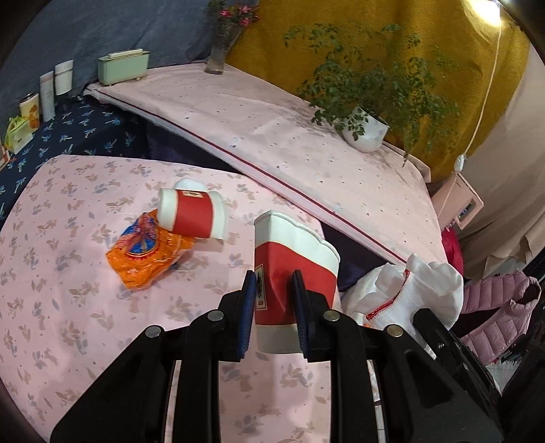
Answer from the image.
The spot at (x=234, y=365) lies at roughly 198 mm from the camera.
The spot at (x=370, y=95) has a depth from the camera of 585 mm.
Of the spot at (x=104, y=290) and the spot at (x=450, y=254), the one farther from the camera is the spot at (x=450, y=254).
Between the spot at (x=371, y=90) and the spot at (x=116, y=284), the lens is nearest to the spot at (x=116, y=284).
The 3D distance between the spot at (x=104, y=290) and the spot at (x=450, y=254) comes to 1055 mm.
